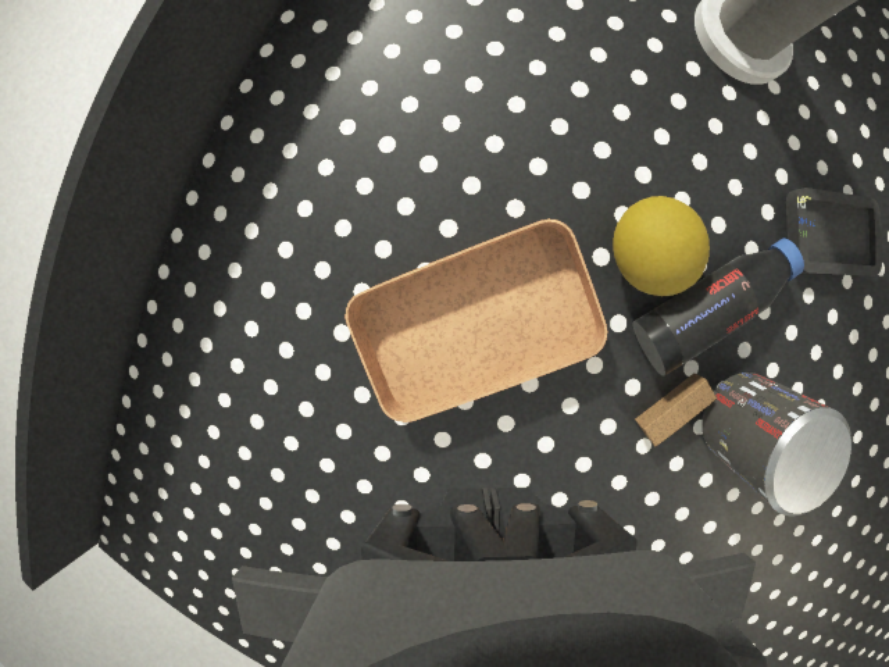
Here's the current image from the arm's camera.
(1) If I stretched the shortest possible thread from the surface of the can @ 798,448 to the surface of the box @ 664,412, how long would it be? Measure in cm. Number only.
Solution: 0.5
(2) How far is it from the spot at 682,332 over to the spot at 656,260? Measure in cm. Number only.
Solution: 5.7
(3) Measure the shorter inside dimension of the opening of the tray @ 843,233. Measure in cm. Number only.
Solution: 5.0
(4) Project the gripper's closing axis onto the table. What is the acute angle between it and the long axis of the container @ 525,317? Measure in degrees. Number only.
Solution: 21
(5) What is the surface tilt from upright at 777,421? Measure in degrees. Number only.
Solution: 0
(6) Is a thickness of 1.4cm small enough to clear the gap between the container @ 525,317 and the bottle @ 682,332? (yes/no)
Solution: Yes.
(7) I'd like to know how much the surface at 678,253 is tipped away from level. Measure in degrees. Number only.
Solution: 10
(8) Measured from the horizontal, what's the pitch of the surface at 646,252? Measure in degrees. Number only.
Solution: 38
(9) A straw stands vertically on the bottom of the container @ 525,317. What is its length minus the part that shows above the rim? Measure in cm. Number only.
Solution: 3.0
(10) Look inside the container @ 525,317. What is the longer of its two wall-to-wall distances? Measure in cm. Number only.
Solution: 16.1
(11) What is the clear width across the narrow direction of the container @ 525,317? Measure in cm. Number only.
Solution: 9.3
